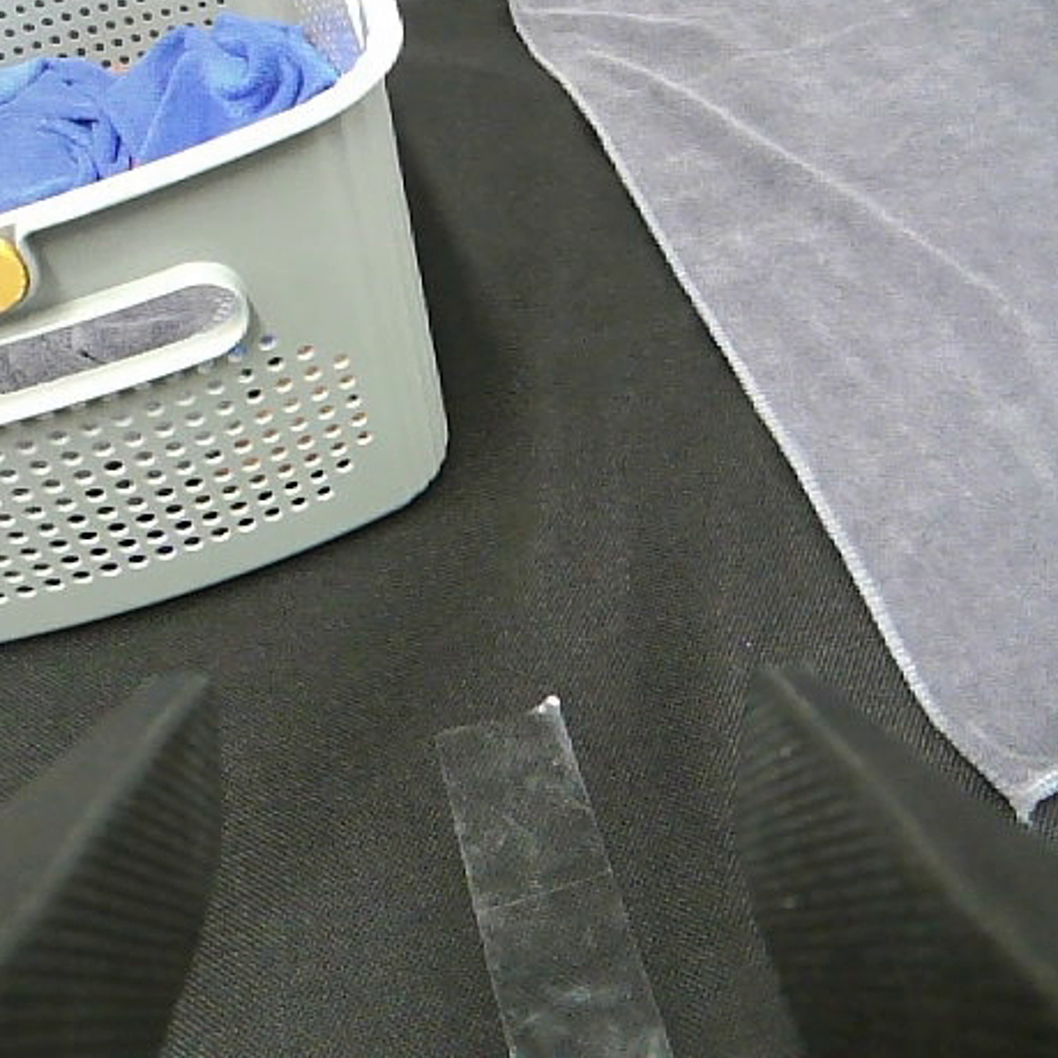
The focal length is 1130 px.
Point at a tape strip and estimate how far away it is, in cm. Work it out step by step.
Position in the image: (540, 874)
Opposite edges: (478, 920), (614, 876)
Apparent span = √((614 - 478)² + (920 - 876)²) = 143 px
True span ≈ 4.4 cm
Depth = focal length × true span / apparent span = 1130 × 4.4 / 143 = 34.8 cm
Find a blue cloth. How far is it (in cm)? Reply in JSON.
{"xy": [67, 102], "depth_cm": 55.1}
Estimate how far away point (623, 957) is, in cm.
34.2
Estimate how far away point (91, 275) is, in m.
0.320
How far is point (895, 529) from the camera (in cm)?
42.5
